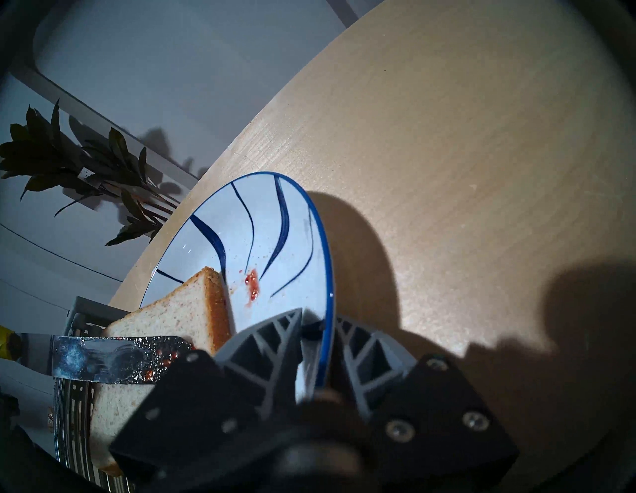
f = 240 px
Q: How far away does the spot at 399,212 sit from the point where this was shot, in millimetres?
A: about 121 mm
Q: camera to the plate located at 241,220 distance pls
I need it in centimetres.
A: about 17.1 cm
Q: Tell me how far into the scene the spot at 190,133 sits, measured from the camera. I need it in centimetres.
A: about 142.1 cm
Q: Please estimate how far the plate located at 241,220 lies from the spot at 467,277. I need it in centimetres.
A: about 14.2 cm
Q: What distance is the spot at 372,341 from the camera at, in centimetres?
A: about 8.4 cm
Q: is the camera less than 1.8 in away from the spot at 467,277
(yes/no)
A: no
